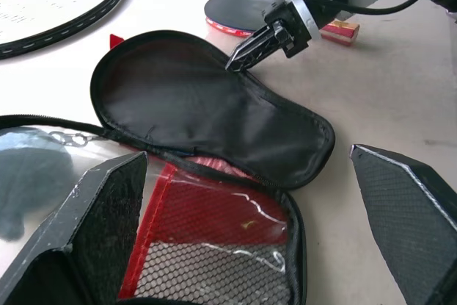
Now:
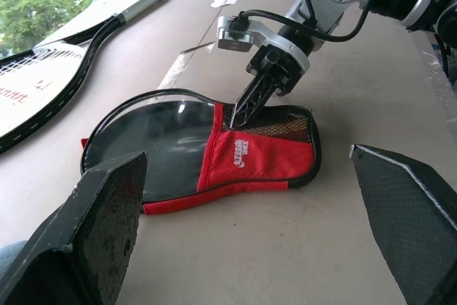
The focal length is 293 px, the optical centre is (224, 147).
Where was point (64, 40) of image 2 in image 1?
out of view
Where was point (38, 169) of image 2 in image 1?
[63, 68]
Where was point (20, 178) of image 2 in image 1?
[46, 72]
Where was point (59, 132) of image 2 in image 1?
[87, 42]
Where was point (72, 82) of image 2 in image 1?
[105, 2]
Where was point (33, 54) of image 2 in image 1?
out of view
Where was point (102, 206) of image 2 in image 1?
on the gripper
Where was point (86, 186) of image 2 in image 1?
on the gripper
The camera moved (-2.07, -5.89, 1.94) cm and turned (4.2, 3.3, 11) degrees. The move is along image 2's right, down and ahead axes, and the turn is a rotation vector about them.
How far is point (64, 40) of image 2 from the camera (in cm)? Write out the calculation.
Match in image 1: out of view, so can't triangulate
Depth by eye ~ 57.1 cm
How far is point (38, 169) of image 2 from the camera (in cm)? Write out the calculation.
Match in image 1: (63, 68)
Lens distortion: small
With the camera's turn undone = (63, 68) rotated by (-4.2, -3.3, -11) degrees = (32, 122)
Parallax in y = 122 - 169 = -47 px
Pixels from centre = 122 - 147 = -25 px
Depth = (focal length * move down - pixels from centre * move ahead) / parallax = (293 * (-5.89) - (-25) * 1.94) / (-47) = (-1725.77 - (-48.5)) / (-47) = -1677.27 / (-47) = 35.7 cm
